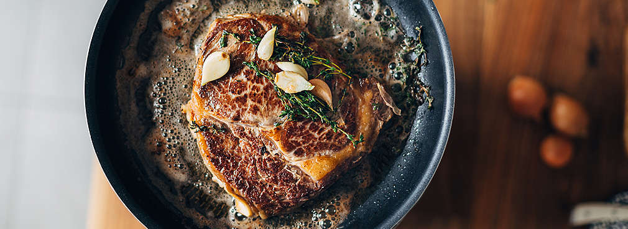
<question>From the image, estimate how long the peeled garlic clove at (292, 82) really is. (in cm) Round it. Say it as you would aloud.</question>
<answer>Three centimetres.</answer>
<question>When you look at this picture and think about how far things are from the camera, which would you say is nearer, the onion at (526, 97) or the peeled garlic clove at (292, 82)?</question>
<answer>The peeled garlic clove.</answer>
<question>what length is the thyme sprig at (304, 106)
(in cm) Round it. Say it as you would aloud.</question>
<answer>Ten centimetres.</answer>
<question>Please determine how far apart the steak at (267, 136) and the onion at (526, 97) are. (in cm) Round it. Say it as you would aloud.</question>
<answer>Twenty-five centimetres.</answer>
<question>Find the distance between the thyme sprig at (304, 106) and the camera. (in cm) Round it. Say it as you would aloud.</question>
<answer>Thirty-nine centimetres.</answer>
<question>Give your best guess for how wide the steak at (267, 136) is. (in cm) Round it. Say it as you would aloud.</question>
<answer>Thirteen centimetres.</answer>
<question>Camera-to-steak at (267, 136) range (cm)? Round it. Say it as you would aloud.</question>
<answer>Forty centimetres.</answer>
